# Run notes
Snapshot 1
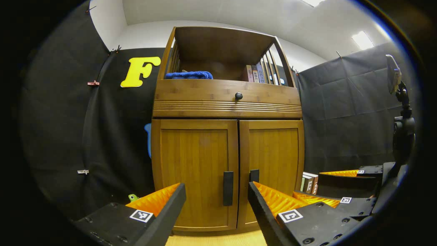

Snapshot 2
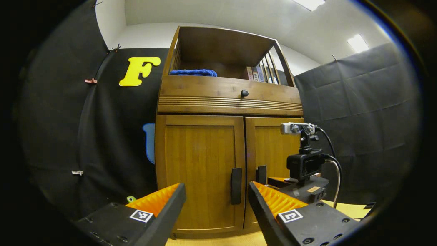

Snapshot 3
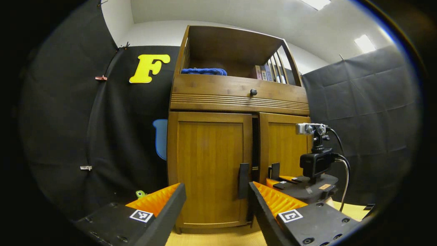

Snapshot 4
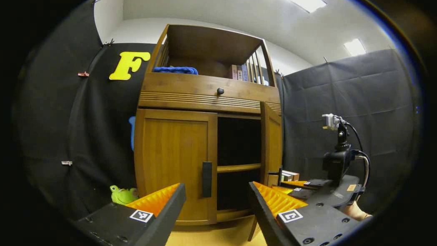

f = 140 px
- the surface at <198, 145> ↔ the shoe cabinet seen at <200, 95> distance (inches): 8
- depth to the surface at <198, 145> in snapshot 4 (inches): 17
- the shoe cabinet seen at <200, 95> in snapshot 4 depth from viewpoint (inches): 18
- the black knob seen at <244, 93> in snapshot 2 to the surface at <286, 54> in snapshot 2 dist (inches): 90
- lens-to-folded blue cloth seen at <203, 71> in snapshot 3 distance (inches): 20
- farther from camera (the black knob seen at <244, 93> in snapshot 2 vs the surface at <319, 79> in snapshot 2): surface at <319, 79> in snapshot 2
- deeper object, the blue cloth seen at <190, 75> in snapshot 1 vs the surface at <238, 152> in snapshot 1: blue cloth seen at <190, 75> in snapshot 1
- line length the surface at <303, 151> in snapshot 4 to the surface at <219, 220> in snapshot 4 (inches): 42
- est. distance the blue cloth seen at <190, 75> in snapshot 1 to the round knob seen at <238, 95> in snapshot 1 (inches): 9
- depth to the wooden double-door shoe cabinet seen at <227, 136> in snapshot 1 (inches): 17
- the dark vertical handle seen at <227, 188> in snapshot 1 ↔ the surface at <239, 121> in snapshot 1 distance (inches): 10
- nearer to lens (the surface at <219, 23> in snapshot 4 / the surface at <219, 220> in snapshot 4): surface at <219, 220> in snapshot 4
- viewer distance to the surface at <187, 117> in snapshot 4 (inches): 17
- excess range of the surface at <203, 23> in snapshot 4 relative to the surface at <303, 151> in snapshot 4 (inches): 18
